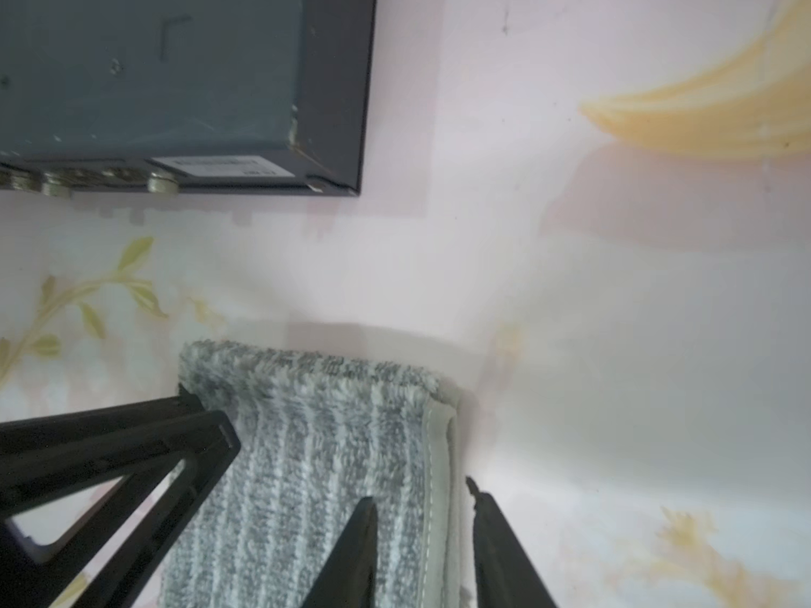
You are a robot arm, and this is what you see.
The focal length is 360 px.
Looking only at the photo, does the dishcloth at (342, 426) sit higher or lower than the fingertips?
higher
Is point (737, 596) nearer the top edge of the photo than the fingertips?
no
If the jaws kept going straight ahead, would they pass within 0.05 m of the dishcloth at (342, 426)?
yes
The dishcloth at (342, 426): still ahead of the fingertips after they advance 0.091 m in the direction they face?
no
